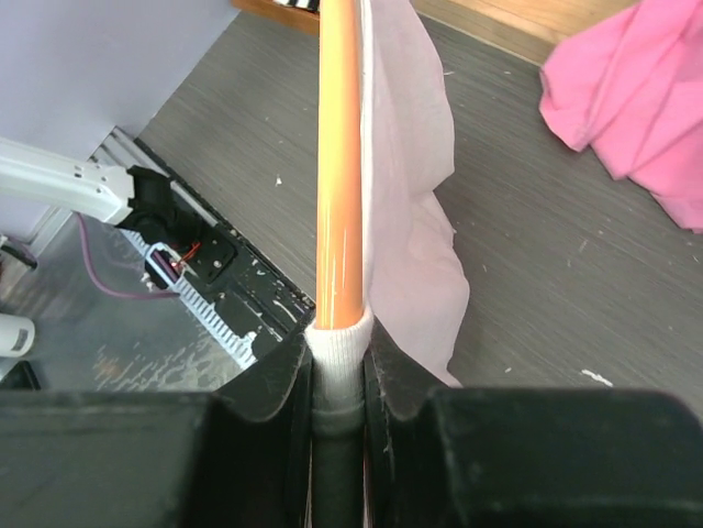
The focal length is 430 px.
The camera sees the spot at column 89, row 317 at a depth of 729 mm.
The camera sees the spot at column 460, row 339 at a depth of 524 mm.
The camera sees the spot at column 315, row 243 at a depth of 623 mm.
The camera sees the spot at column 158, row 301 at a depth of 688 mm.
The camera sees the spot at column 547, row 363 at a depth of 487 mm.
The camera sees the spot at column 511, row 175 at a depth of 553 mm.
